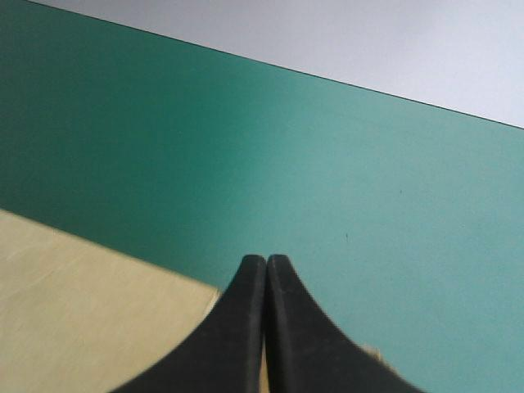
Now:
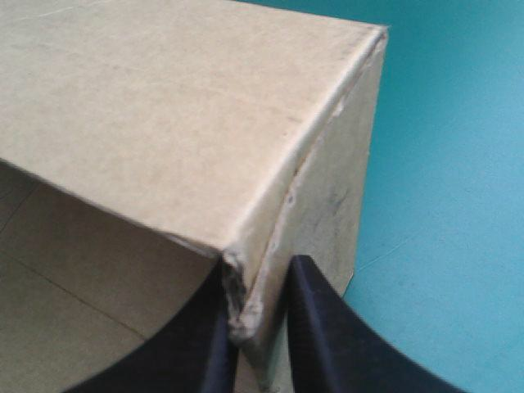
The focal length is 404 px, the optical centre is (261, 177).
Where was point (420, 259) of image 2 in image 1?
hidden
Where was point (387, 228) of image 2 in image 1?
hidden
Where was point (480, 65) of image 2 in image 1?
[300, 148]
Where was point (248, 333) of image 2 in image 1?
out of view
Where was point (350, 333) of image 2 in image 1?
on the gripper
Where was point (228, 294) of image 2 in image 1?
on the gripper
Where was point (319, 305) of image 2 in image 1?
on the gripper
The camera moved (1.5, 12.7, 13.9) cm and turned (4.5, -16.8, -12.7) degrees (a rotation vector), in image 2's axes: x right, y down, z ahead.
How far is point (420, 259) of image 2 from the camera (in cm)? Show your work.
Same point in image 1: hidden, so can't triangulate
Depth: about 27.2 cm
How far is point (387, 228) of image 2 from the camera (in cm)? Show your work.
Same point in image 1: hidden, so can't triangulate
Depth: about 28.9 cm
